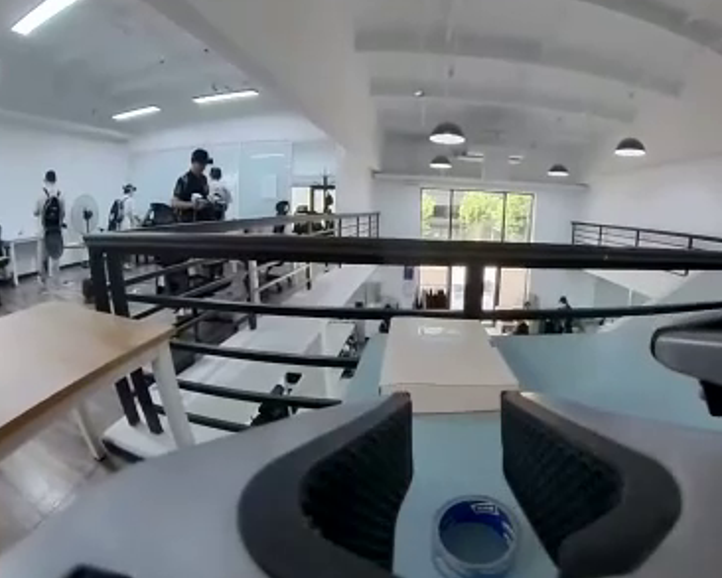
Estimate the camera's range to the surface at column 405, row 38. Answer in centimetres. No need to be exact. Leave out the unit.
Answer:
347
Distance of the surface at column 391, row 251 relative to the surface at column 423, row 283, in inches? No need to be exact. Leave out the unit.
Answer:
293
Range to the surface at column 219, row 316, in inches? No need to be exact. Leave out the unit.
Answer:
109
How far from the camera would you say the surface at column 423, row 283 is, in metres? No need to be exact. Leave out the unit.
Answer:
8.12
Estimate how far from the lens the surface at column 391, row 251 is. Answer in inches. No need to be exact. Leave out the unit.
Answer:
34
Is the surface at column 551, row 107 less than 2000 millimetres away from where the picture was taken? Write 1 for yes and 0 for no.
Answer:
0
